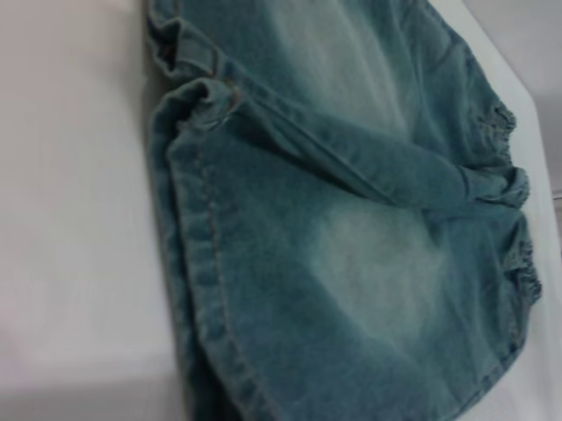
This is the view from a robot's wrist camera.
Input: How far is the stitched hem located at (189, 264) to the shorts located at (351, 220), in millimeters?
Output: 128 mm
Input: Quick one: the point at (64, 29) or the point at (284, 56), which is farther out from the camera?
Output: The point at (284, 56)
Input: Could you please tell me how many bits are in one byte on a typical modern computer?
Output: Eight bits
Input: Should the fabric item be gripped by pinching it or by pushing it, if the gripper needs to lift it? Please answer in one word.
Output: Pinching
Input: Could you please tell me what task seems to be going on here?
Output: Handling or folding a garment
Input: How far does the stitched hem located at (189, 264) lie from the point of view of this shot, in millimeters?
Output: 199 mm
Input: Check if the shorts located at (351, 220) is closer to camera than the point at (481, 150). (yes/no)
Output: Yes
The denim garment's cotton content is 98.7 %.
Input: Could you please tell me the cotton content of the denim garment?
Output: 98.7 %
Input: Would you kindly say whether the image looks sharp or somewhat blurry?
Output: Somewhat blurry
